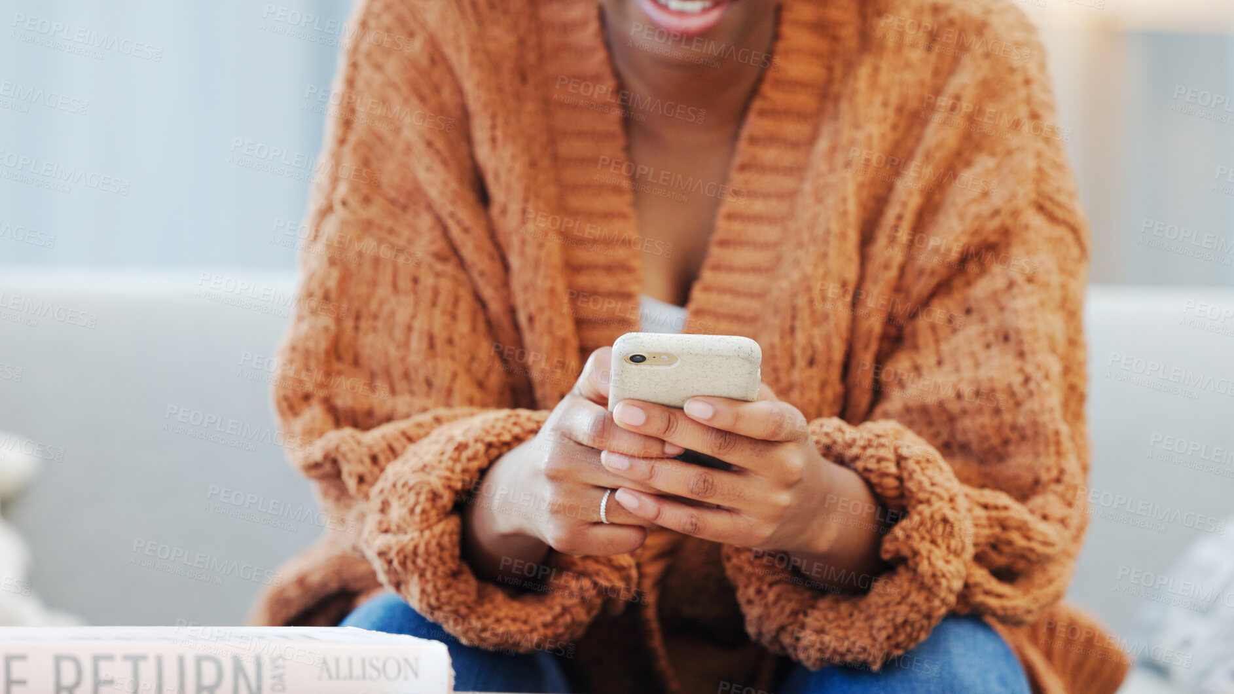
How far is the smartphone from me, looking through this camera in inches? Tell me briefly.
Depth: 24.1 in.

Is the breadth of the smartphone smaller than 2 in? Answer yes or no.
No

